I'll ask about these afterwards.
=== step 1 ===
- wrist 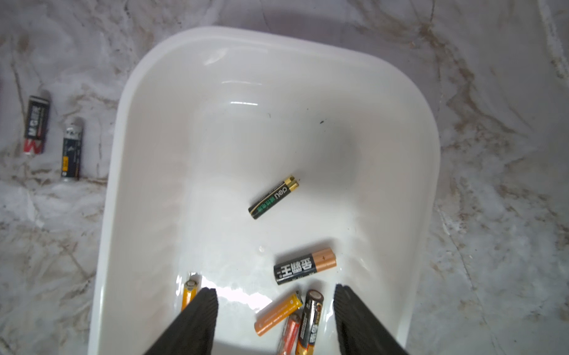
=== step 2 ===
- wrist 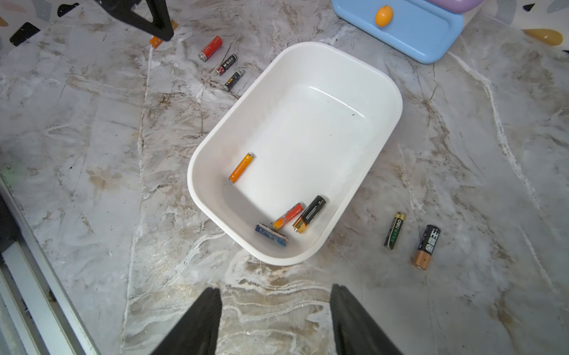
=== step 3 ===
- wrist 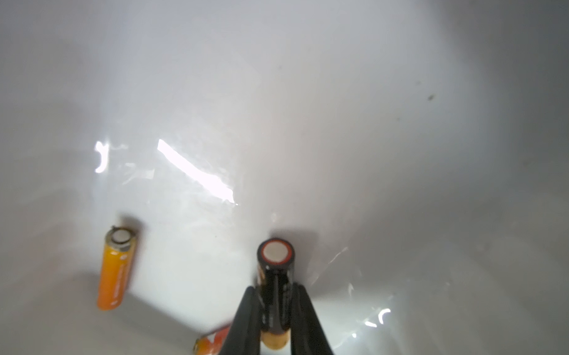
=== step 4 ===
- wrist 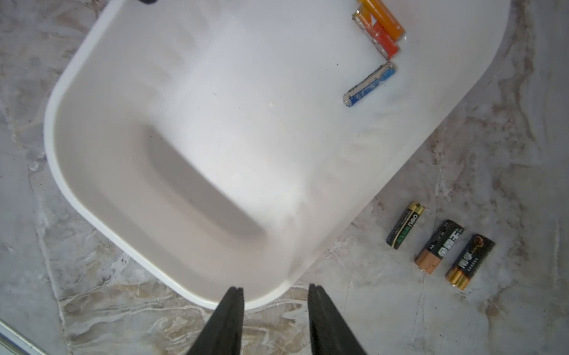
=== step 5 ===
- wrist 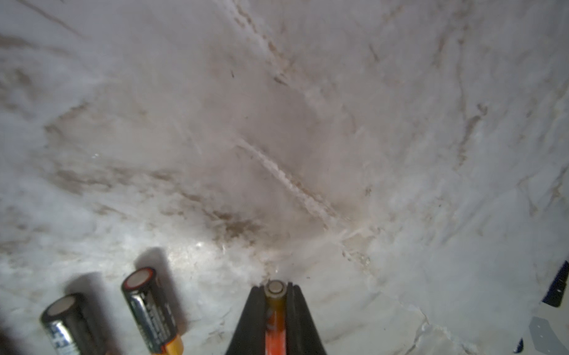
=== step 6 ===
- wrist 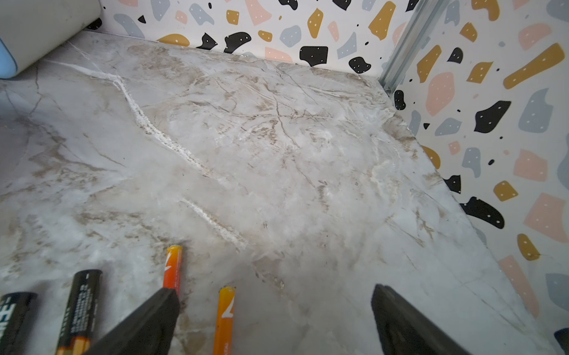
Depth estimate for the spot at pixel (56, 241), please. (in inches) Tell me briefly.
5.5 in from the camera.
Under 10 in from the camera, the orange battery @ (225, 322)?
yes
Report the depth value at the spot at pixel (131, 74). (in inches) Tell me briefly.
Roughly 10.5 in from the viewpoint.
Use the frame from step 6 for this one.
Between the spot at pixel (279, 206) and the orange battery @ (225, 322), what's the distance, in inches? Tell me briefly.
That's roughly 3.8 in.
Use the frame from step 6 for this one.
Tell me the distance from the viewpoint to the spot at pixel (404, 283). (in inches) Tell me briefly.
Depth: 7.0 in.
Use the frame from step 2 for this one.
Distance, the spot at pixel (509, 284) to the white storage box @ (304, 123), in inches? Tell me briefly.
Just about 11.6 in.
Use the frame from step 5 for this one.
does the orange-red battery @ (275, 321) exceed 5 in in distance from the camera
no
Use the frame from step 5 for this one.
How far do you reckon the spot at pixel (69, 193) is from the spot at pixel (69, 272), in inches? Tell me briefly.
I get 1.4 in.
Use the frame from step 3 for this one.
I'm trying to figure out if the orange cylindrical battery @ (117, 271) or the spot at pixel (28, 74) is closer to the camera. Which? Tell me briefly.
Should be the spot at pixel (28, 74).
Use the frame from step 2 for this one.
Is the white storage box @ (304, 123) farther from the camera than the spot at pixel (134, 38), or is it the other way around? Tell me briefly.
Probably the spot at pixel (134, 38).
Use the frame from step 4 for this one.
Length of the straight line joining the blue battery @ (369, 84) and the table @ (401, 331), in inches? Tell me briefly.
Looks like 8.8 in.
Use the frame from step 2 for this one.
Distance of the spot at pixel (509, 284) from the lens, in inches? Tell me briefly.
The camera is 9.4 in from the spot at pixel (509, 284).
